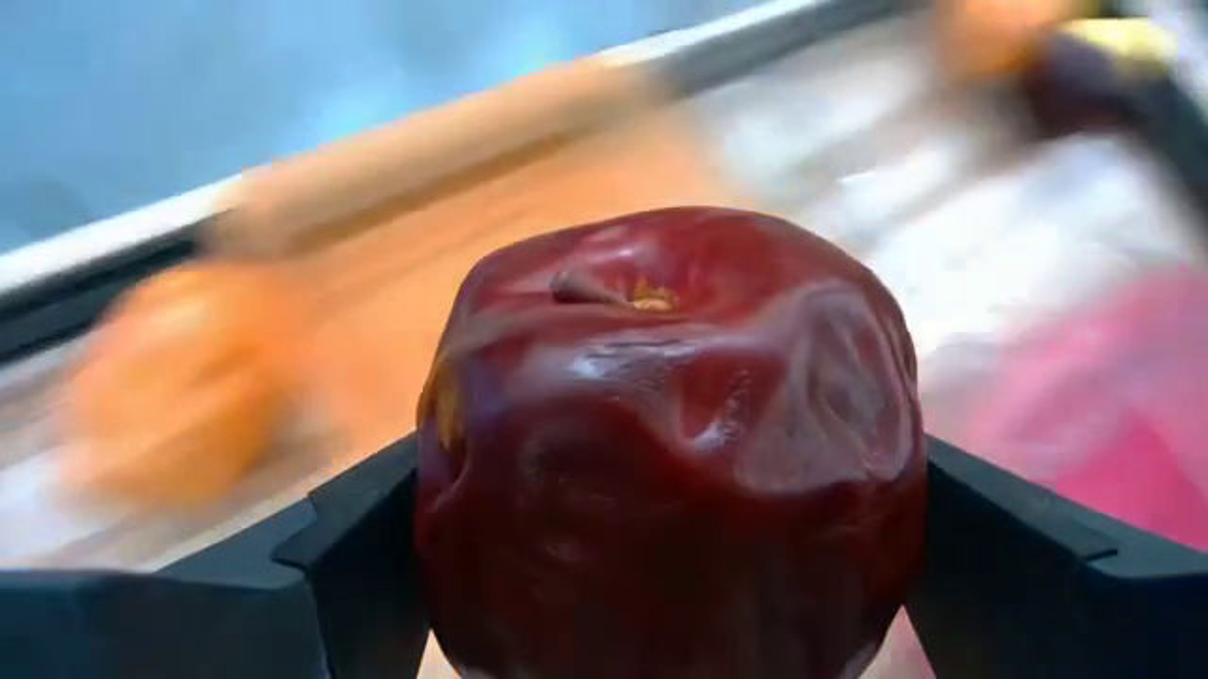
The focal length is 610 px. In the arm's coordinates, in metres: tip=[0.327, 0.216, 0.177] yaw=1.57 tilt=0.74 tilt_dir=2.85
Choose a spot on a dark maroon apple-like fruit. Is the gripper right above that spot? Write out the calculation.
Dark maroon apple-like fruit: at (671, 453)
Going straight down, the gripper lands at: (664, 451)
Gap right in the picture: about -0.016 m
Gap up in the picture: about -0.009 m
Picture right, in the arm's axes = (cos(yaw), sin(yaw)) = (cos(1.57), sin(1.57)) = (0.001, 1.000)
Picture up, in the arm's axes = (-sin(yaw), cos(yaw)) = (-1.000, 0.001)
Move = gap right * picture right + gap up * picture up = -0.016 * (0.001, 1.000) + (-0.009) * (-1.000, 0.001) = (0.009, -0.016) m
Target = tip + move = (0.327, 0.216) + (0.009, -0.016) = (0.336, 0.200) m
Distance to move = sqrt(0.009^2 + (-0.016)^2) = 0.018 m
Lined up (within 0.02 m)? 0.018 < 0.02, so yes
